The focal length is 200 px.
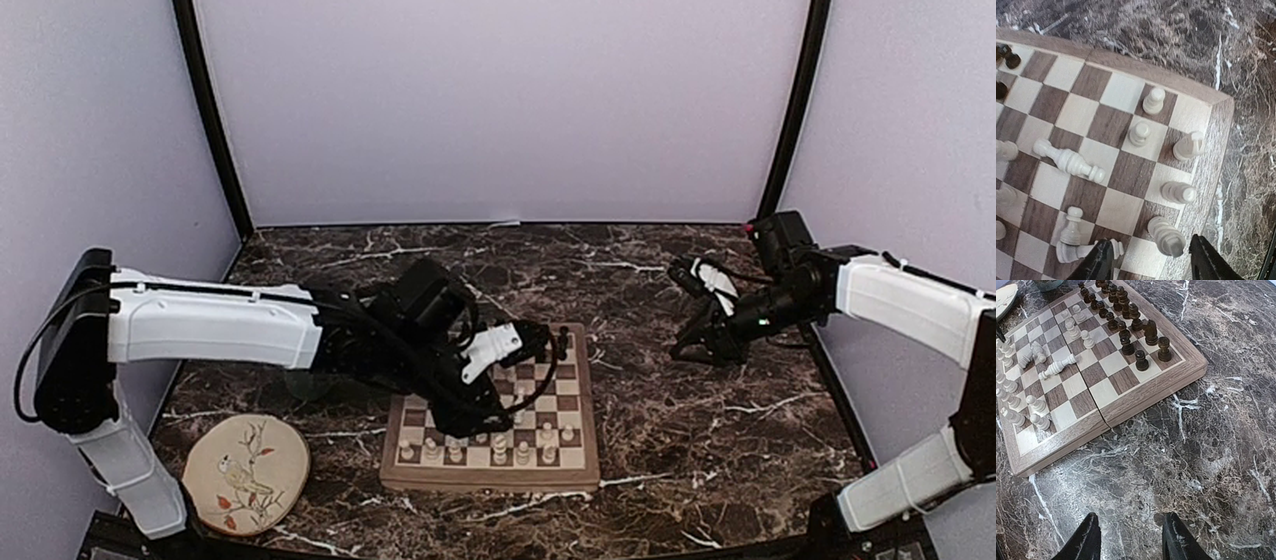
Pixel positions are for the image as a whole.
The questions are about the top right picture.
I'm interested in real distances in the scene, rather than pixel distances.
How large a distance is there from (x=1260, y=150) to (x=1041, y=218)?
0.730ft

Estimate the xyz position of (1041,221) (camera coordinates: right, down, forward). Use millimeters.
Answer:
(-76, 64, 139)

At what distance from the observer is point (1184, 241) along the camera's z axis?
9.4cm

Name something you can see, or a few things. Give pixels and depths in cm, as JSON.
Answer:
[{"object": "board", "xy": [1199, 111], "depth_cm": 16.6}]

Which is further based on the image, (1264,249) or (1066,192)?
(1264,249)

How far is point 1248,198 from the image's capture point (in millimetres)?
177

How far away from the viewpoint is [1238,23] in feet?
0.74

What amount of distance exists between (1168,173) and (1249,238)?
0.12 m

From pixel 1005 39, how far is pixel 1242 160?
0.29 m

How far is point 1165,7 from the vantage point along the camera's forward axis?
22.1 cm

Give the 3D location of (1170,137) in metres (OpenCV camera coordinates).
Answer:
(0.027, -0.002, 0.160)

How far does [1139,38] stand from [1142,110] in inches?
3.95

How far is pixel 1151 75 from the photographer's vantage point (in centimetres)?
16.9

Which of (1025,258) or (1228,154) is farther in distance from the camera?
(1228,154)

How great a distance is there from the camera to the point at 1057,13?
211 millimetres

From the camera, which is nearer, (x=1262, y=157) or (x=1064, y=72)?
(x=1064, y=72)

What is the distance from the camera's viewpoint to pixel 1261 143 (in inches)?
7.49

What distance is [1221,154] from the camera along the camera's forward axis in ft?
0.52
